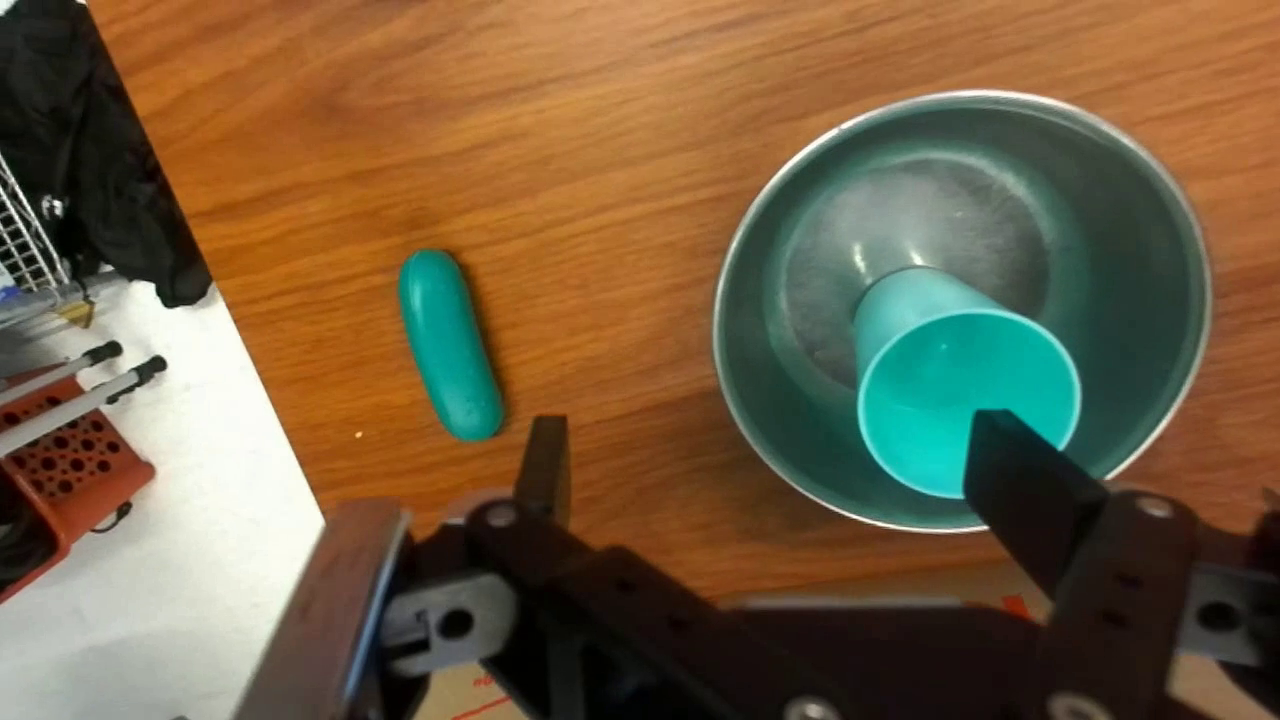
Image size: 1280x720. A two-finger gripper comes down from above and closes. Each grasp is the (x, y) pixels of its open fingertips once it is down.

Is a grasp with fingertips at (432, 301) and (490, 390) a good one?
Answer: No

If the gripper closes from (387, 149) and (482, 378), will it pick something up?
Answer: No

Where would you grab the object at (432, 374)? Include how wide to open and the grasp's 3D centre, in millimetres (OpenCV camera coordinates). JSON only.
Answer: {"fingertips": [[407, 353], [516, 333]], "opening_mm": 44, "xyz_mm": [-66, -7, 268]}

